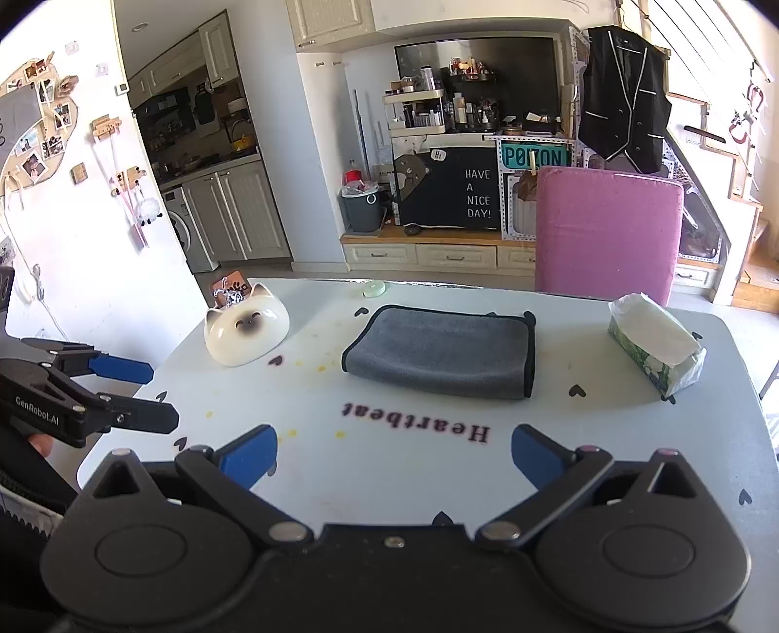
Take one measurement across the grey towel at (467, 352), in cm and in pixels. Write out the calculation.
Actual size: about 30.0 cm
Endpoints: (349, 347), (534, 356)
Apparent size = sqrt((534 - 349)^2 + (356 - 347)^2) = 185 px
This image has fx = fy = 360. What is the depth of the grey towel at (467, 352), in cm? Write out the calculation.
Depth = focal length * actual size / apparent size = 360 * 30.0 / 185 = 58.4 cm
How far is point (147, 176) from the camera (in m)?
0.972
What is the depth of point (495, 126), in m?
1.672
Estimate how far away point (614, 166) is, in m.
1.389
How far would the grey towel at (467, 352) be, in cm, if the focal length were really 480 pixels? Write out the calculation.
Depth = focal length * actual size / apparent size = 480 * 30.0 / 185 = 77.8 cm
